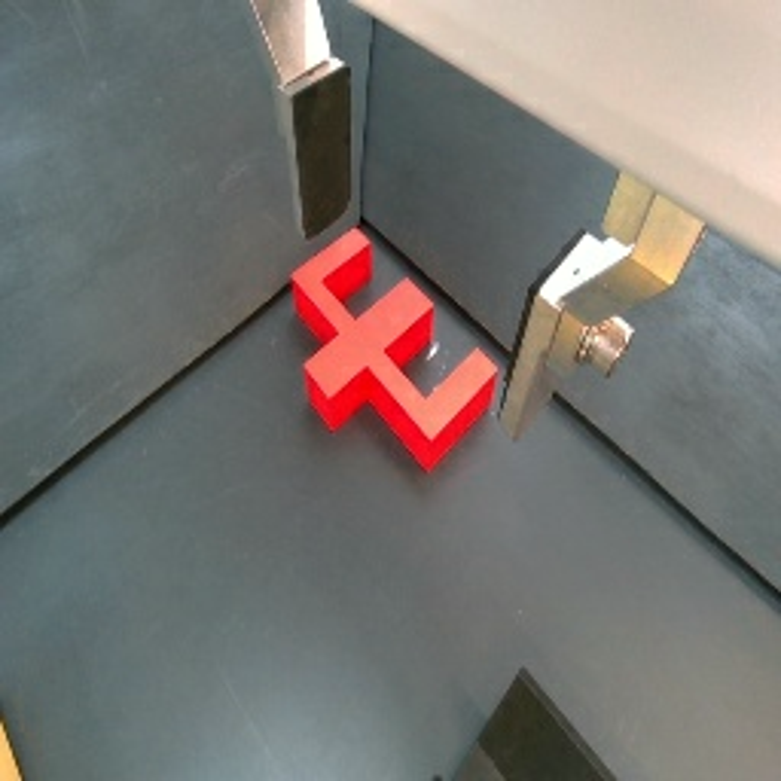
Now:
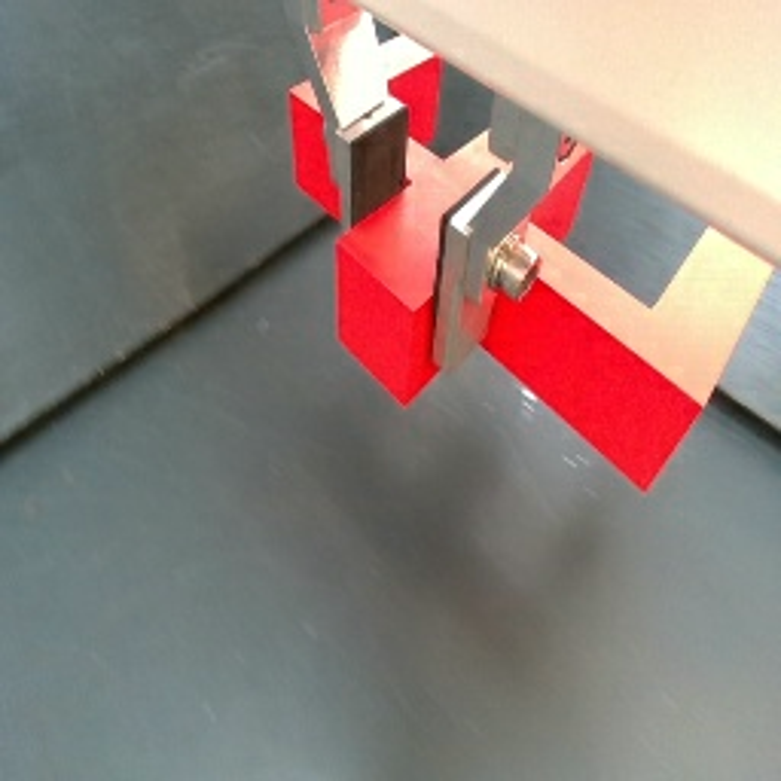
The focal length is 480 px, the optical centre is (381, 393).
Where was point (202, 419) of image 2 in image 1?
[238, 403]
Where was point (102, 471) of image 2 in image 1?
[181, 434]
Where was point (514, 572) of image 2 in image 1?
[415, 493]
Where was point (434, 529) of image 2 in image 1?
[372, 469]
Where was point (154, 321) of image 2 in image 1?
[206, 341]
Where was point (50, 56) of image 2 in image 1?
[146, 185]
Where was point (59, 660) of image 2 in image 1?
[170, 533]
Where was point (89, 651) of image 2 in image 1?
[185, 529]
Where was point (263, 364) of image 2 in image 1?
[275, 368]
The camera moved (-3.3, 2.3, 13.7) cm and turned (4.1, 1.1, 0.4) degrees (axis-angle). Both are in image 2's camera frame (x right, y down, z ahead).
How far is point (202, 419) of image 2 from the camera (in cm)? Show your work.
In image 1: (238, 403)
Lens distortion: small
Corrected for the turn = (238, 403) rotated by (-4.1, -1.1, -0.4) degrees = (227, 439)
Parallax in x = 227 - 202 = 25 px
Pixels from centre = 227 - 381 = -154 px
Depth = (focal length * move right - pixels from centre * move ahead) / parallax = (480 * (-3.3) - (-154) * 13.7) / 25 = (-1584 - (-2109.8)) / 25 = 525.8 / 25 = 21.0 cm
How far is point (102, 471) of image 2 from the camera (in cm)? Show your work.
In image 1: (181, 434)
Lens distortion: small, but non-square pixels can throw off triangulation
Estimated depth: about 19.5 cm
